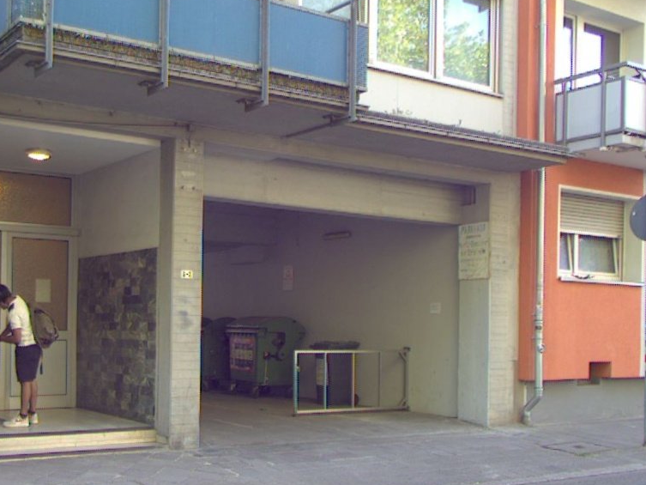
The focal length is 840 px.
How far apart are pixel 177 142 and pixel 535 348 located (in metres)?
6.49

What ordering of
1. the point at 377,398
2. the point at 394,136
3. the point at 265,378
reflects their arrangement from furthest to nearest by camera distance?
the point at 265,378 → the point at 377,398 → the point at 394,136

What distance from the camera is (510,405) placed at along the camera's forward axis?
12923 millimetres

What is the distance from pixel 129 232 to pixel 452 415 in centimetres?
550

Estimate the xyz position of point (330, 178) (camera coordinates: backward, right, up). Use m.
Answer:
(-11.65, 0.07, 0.81)

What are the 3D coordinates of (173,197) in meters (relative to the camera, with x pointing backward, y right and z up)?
(-9.39, -1.67, 0.49)

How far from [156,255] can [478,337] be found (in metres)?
5.34

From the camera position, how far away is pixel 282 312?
50.6 ft

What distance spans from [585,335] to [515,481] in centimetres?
563

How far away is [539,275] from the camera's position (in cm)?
1323

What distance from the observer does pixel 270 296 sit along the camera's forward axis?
16.7 metres

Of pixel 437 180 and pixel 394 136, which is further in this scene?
pixel 437 180

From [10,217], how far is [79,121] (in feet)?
8.30

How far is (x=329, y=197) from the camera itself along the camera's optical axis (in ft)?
38.1

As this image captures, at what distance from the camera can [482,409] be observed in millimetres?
12584

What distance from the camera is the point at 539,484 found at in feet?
28.6

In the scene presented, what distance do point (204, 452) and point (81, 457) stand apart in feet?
4.40

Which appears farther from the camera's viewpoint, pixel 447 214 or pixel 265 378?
pixel 265 378

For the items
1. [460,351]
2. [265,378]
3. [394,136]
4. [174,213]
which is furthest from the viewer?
[265,378]

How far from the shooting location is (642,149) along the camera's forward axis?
13.7 meters

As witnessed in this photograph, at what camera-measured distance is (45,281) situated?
1092cm

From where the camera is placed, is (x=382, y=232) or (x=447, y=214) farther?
(x=382, y=232)

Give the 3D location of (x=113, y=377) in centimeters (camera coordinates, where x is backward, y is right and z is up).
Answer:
(-1015, -259, -159)
